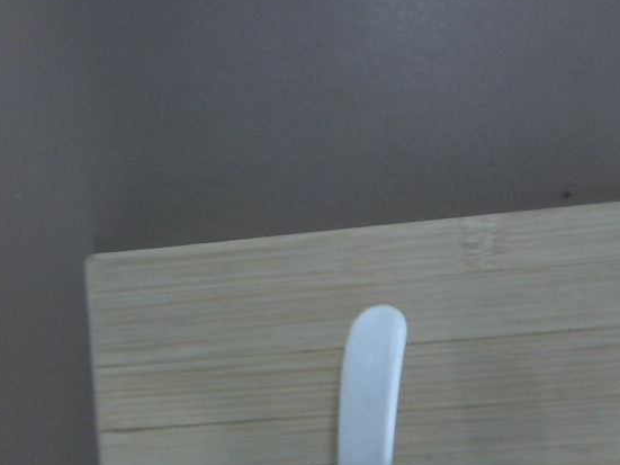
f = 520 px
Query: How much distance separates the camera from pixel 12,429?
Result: 21.2 centimeters
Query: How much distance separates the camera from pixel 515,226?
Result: 18.4 centimeters
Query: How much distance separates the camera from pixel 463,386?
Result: 18.4 centimeters
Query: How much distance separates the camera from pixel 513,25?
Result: 20.3 centimeters
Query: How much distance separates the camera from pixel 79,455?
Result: 20.9 centimeters
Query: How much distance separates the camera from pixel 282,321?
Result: 19.1 centimeters
